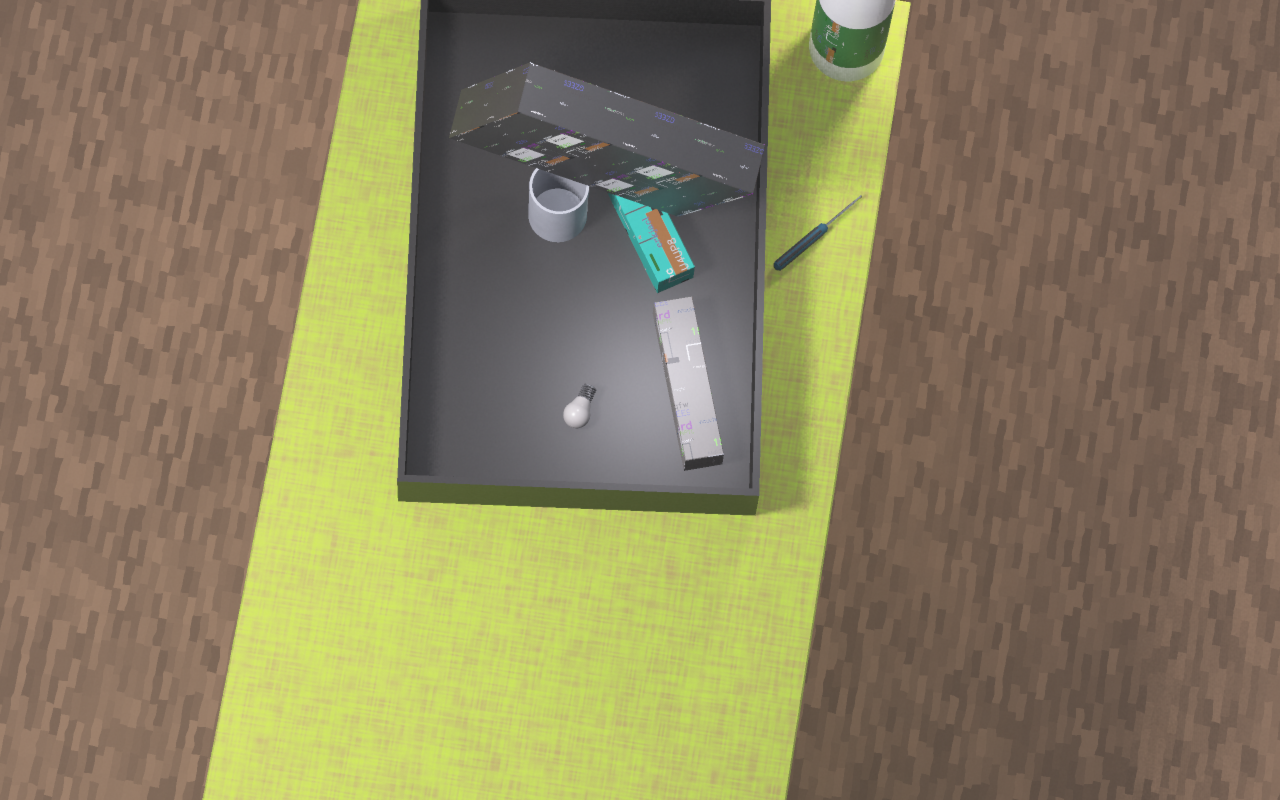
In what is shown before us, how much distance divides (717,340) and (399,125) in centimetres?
44.6

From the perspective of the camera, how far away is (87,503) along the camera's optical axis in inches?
238.60

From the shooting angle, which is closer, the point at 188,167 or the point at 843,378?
the point at 843,378

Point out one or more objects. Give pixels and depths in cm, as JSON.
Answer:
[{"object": "box", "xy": [688, 383], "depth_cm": 540.7}, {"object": "bulb", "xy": [579, 408], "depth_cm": 540.3}]

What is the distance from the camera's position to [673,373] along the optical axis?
17.750 feet

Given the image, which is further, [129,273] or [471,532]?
[129,273]

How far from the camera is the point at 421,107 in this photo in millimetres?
5465

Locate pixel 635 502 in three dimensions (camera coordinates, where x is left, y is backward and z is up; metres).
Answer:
(0.005, -5.371, -0.114)

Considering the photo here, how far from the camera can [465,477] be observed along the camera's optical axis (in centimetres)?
532.8

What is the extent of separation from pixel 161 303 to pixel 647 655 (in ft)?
3.570

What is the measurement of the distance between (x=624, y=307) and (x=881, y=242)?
81.0 centimetres

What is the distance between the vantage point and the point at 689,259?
5455 mm

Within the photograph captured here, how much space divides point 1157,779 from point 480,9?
131.0 cm

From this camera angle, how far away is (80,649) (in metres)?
6.000

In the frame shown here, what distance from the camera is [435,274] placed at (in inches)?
215.69

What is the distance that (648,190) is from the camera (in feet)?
17.632

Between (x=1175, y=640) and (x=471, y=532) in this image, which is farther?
(x=1175, y=640)

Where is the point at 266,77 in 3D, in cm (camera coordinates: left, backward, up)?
(48.3, -625.1, 41.7)
